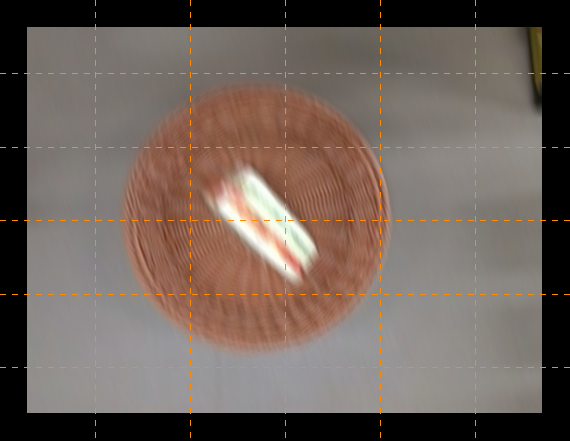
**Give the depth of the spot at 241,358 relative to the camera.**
Around 60.8 centimetres

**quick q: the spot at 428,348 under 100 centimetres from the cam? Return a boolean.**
True

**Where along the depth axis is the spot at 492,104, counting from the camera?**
Around 64.3 centimetres

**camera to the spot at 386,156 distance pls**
Around 63.4 centimetres

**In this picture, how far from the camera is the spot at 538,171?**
Around 63.5 centimetres

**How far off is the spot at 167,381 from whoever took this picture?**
Around 60.4 centimetres

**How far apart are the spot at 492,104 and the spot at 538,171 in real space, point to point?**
Around 9.4 centimetres

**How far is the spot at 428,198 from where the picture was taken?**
Around 63.1 centimetres

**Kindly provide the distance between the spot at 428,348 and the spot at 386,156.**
Around 22.0 centimetres

